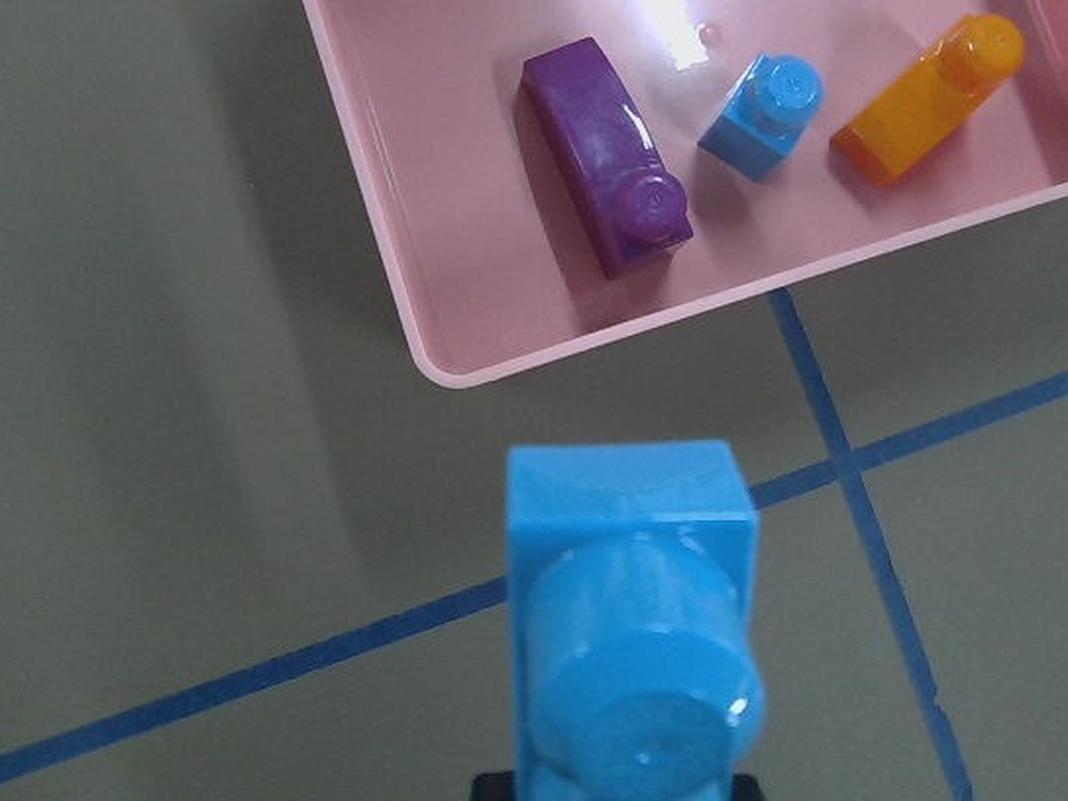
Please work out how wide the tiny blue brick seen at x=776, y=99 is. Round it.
I'd estimate 3 cm.

